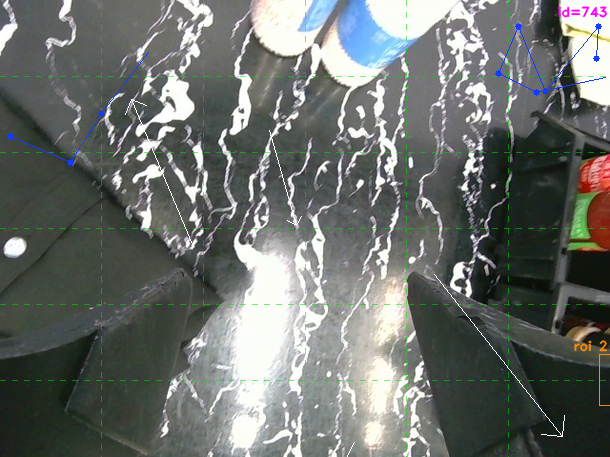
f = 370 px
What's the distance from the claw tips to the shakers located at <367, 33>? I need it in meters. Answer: The fingertips are 0.208 m from the shakers located at <367, 33>.
